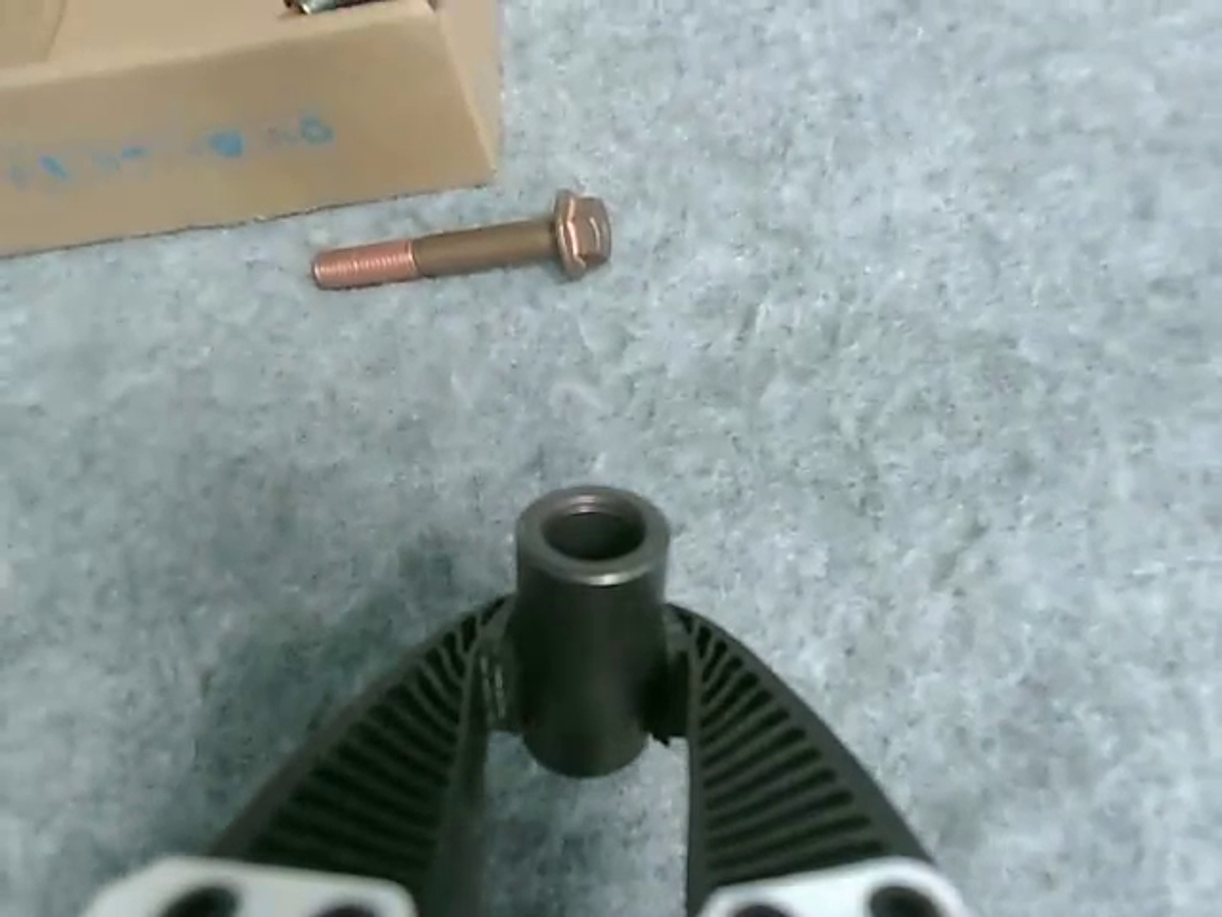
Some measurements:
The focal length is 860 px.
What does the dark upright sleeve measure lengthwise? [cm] About 4.1 cm
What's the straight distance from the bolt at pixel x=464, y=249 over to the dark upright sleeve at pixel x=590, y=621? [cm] About 13.0 cm
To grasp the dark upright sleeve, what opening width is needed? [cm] About 2.2 cm
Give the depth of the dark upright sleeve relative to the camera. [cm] About 10.7 cm
